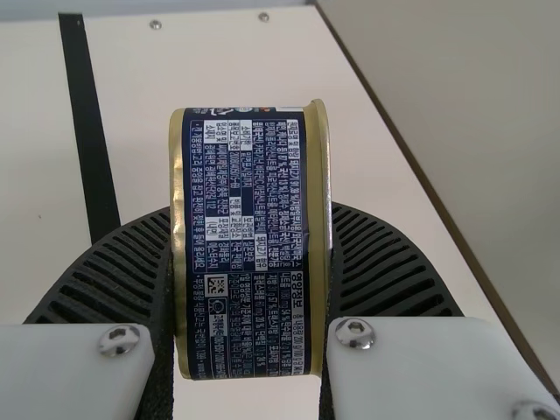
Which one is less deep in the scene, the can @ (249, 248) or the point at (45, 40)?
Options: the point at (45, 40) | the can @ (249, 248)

the can @ (249, 248)

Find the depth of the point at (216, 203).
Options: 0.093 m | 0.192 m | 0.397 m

0.093 m

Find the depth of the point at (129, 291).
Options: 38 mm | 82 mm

82 mm

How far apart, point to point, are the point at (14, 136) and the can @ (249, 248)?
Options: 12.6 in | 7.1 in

12.6 in

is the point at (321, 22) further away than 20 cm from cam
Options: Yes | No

Yes

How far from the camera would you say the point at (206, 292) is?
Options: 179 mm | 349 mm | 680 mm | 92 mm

92 mm

